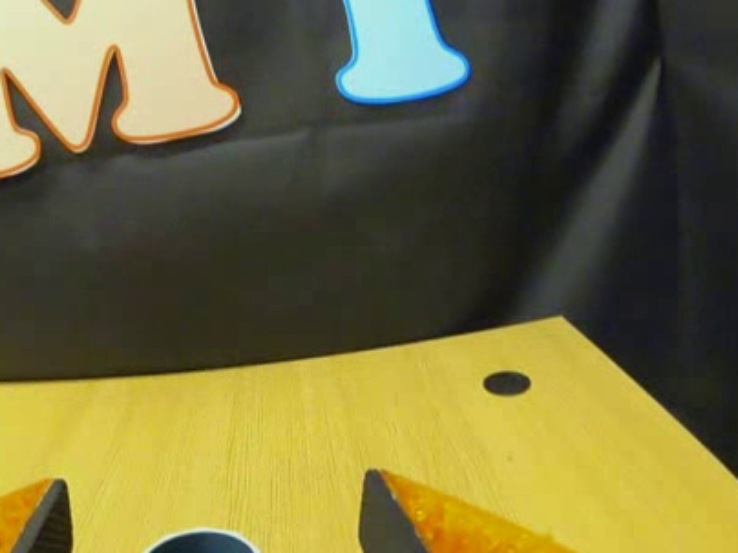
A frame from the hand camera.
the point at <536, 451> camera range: 53.1cm
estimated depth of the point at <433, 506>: 13.2cm
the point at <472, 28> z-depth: 70.2cm
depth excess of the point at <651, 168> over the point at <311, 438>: 21.9cm
